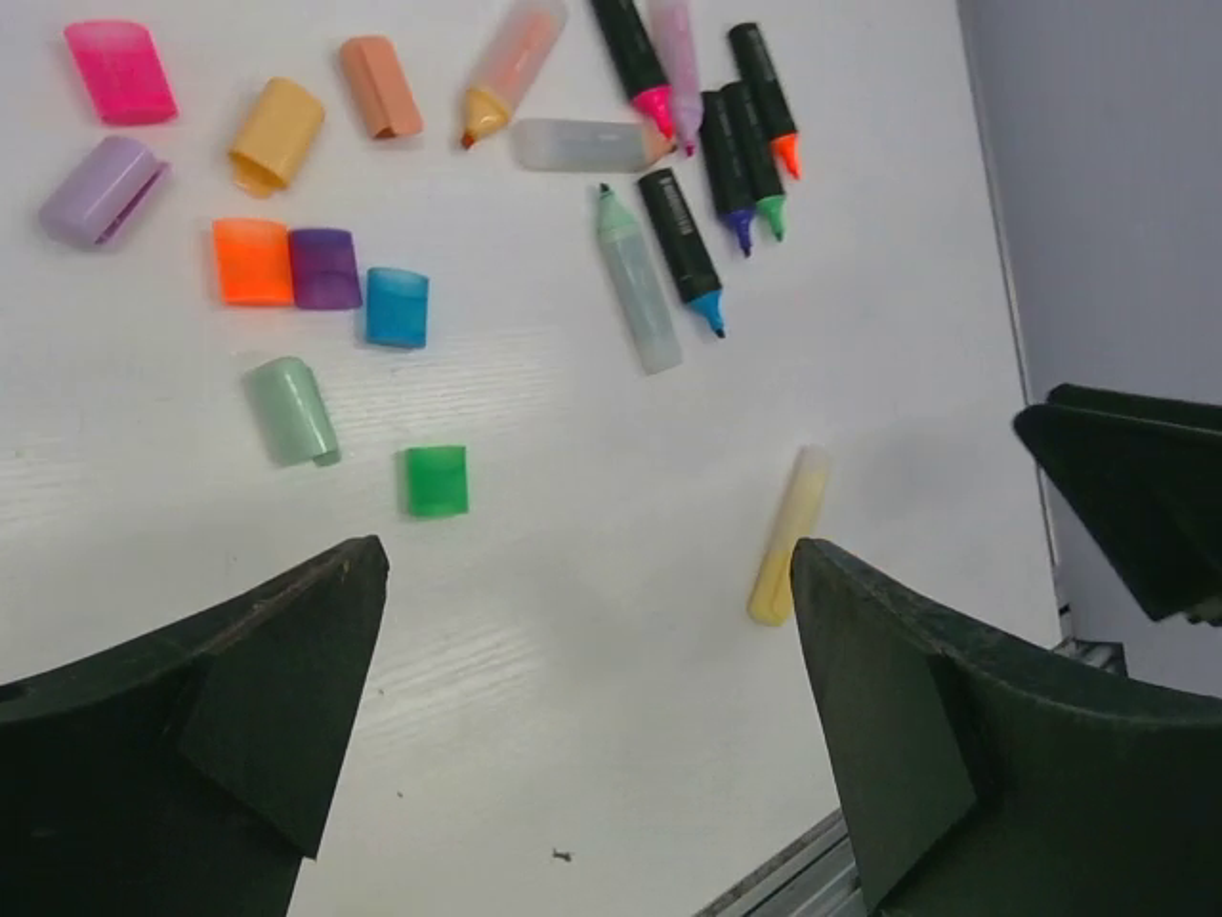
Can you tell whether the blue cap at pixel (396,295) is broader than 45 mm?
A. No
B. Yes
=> A. No
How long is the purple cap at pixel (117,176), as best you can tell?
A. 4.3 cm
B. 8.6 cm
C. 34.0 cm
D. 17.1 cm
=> A. 4.3 cm
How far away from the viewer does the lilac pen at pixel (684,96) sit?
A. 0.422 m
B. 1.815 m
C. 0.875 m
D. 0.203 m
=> A. 0.422 m
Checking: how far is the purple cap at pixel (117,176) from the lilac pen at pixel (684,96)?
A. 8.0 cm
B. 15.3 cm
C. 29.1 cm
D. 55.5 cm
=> C. 29.1 cm
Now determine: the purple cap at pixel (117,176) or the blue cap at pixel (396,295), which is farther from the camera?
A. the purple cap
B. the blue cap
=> B. the blue cap
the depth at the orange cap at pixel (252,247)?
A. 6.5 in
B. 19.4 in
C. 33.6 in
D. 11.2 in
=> D. 11.2 in
